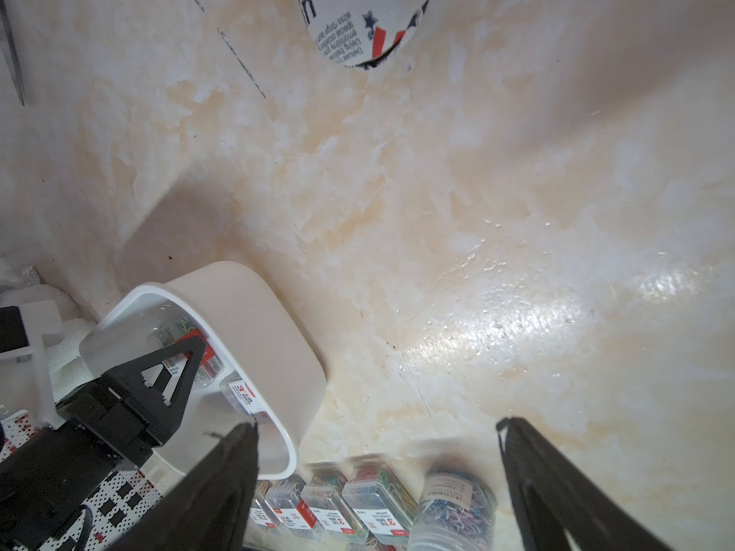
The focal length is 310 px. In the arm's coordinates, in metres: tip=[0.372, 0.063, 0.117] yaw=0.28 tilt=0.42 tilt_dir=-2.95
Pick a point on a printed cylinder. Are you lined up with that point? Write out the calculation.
Printed cylinder: at (363, 33)
Going straight down, the gripper lands at: (452, 288)
Gap right in the image: about -0.039 m
Gap up in the image: about 0.115 m
Image right, in the arm's axes = (cos(yaw), sin(yaw)) = (cos(0.28), sin(0.28)) = (0.961, 0.276)
Image up, in the arm's axes = (-sin(yaw), cos(yaw)) = (-0.276, 0.961)
Move = gap right * image right + gap up * image up = -0.039 * (0.961, 0.276) + 0.115 * (-0.276, 0.961) = (-0.069, 0.100) m
Goal = tip + move = (0.372, 0.063) + (-0.069, 0.100) = (0.303, 0.163) m
Distance to move = sqrt((-0.069)^2 + 0.100^2) = 0.121 m
Lined up (within 0.02 m)? 0.121 >= 0.02, so no
